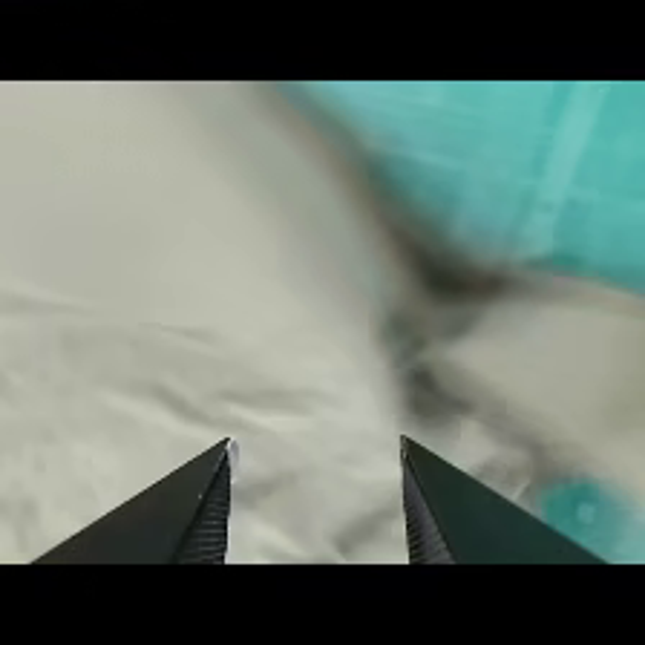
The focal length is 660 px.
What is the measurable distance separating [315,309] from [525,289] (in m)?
0.10

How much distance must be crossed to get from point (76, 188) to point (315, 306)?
151 mm

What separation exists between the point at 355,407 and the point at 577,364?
4.07 inches

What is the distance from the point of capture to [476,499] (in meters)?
0.13

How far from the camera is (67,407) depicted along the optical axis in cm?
38.7

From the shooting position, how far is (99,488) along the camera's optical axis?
0.39 metres

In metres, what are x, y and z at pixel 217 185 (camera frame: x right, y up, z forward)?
(-0.032, 0.089, 0.339)

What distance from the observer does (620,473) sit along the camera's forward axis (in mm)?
290

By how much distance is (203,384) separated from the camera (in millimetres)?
355

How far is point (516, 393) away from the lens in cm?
30.2

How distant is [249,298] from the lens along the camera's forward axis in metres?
0.34

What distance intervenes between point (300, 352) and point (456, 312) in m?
0.08

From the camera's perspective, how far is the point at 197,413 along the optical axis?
35.8 cm

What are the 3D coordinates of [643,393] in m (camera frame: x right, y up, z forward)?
(0.156, -0.015, 0.284)

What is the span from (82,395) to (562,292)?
261 mm

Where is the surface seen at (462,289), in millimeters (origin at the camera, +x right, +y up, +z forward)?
(84, 32, 306)

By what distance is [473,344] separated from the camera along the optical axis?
306 mm

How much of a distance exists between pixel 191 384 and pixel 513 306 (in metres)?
0.17
